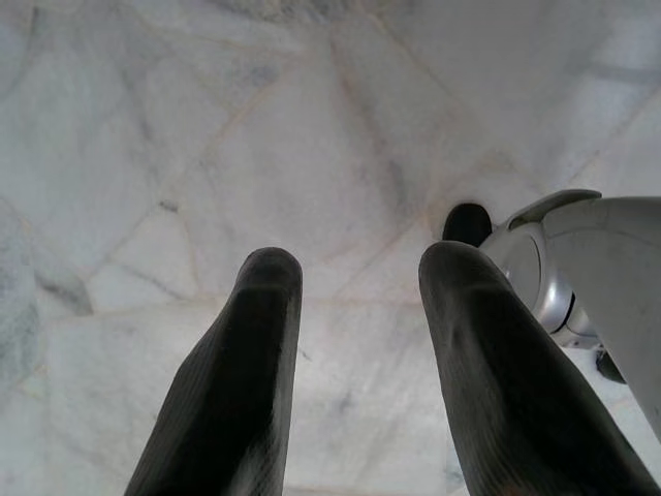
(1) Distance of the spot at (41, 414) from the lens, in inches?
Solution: It's roughly 28.6 in from the lens.
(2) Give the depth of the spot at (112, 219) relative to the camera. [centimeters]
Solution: 67.4 cm, roughly.
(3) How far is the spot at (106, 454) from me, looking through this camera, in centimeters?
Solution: About 71.7 cm.
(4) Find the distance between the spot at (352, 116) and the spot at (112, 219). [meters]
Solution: Approximately 0.416 m.
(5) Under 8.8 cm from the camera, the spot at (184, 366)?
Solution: Yes
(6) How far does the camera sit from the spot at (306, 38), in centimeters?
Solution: Its depth is about 61.1 cm.
